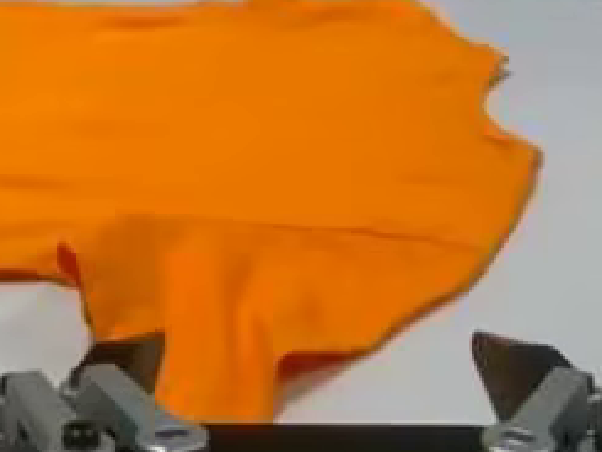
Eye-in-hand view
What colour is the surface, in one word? White
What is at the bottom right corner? A gripper finger
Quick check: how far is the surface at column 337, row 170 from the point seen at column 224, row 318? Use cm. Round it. about 15 centimetres
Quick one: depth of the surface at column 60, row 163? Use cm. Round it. about 46 centimetres
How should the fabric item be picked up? Pinch a fold or edge gently and lift slowly so it doesn't snag or bunch up.
